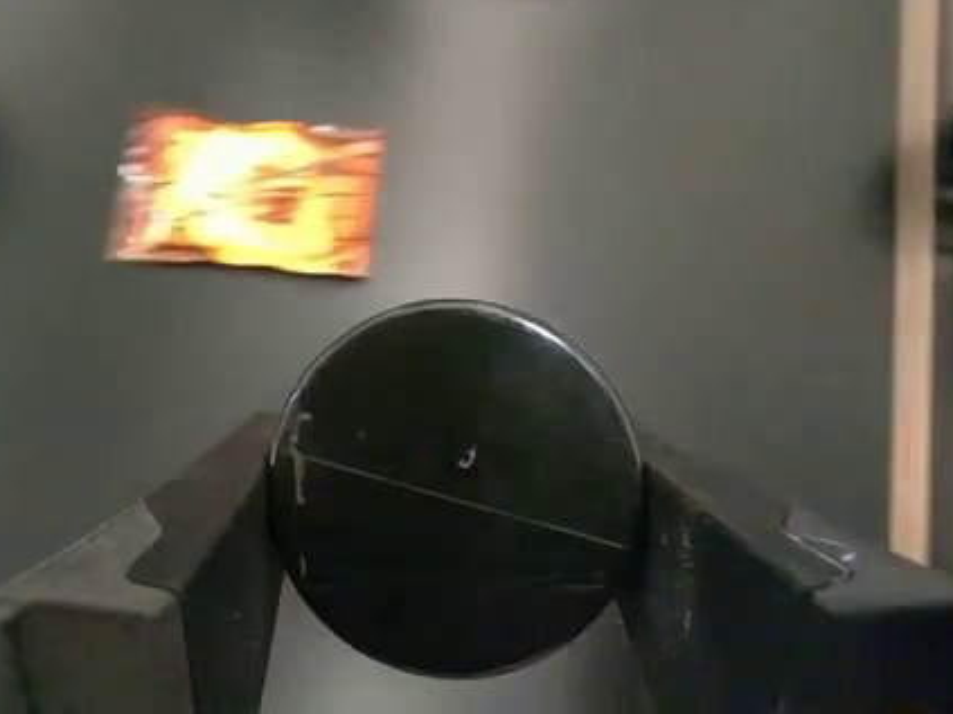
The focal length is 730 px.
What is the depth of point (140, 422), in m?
0.33
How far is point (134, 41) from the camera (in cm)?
36.9
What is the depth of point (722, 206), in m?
0.37
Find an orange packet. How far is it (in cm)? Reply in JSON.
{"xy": [246, 194], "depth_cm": 34.8}
